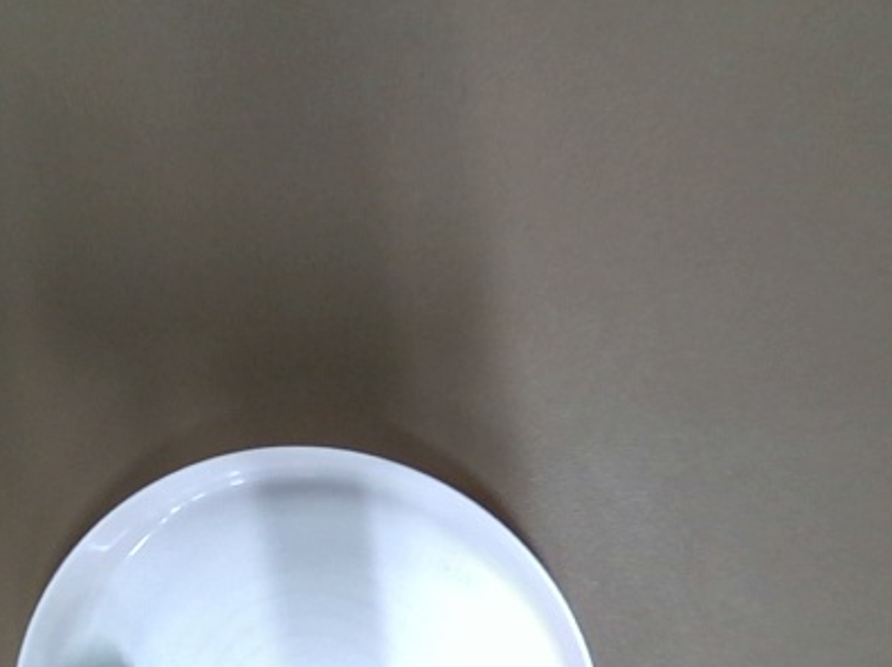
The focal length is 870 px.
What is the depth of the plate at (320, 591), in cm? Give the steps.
True span ≈ 17.1 cm
Edge pixels: (20, 658), (574, 624)
Span in pixels = sqrt((574 - 20)^2 + (658 - 624)^2) = 555 px
Distance = focal length * true span / span in pixels = 870 * 17.1 / 555 = 26.8 cm
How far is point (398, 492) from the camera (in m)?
0.27
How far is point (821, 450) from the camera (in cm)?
27.0
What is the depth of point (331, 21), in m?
0.27
